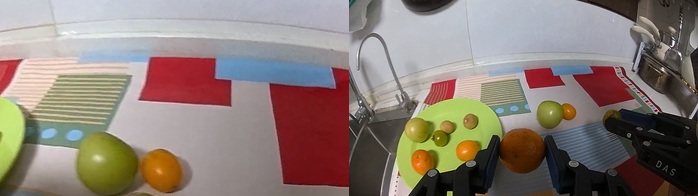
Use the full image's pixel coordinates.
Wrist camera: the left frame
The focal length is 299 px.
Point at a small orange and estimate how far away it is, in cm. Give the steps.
Position in the image: (160, 169)
Opposite edges: (153, 150), (169, 192)
Apparent size = sqrt((169 - 153)**2 + (192 - 150)**2) = 45 px
True size ~ 3.6 cm
Depth = focal length * true size / apparent size = 299 * 3.6 / 45 = 23.9 cm
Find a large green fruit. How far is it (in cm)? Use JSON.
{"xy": [106, 162], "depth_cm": 21.7}
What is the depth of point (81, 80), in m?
0.39
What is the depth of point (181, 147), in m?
0.28
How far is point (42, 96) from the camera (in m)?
0.38
